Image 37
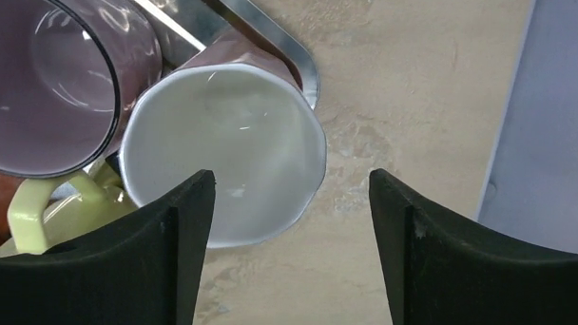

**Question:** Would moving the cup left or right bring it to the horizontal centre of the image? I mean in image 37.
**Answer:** right

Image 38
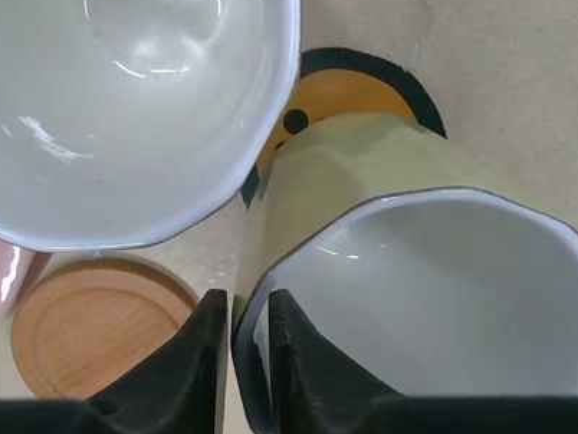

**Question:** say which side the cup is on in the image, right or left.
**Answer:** left

